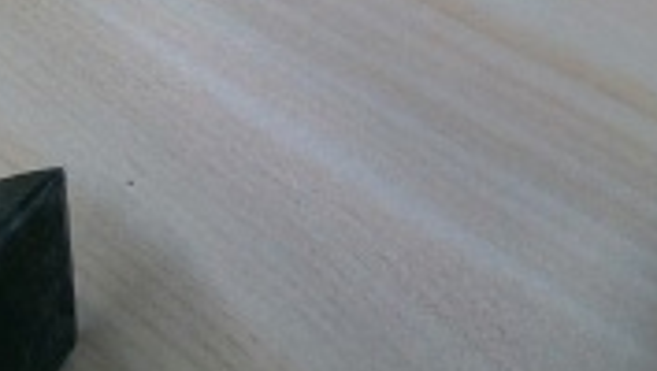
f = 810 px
What's the camera's distance to the point at column 462, row 358?
Answer: 10.1 centimeters
depth of the point at column 425, row 116
Answer: 11.7 centimeters
depth from camera for the point at column 24, row 79
Answer: 11.9 centimeters
How far back from the lens is the point at column 109, row 302?
Answer: 10.4 centimeters
Give me the depth of the point at column 647, row 265.
Answer: 10.7 centimeters
How far off is the point at column 647, row 265 from the point at column 302, row 146?
Answer: 4.9 centimeters
The point at column 302, row 146 is how far from the camera?
Answer: 11.4 centimeters
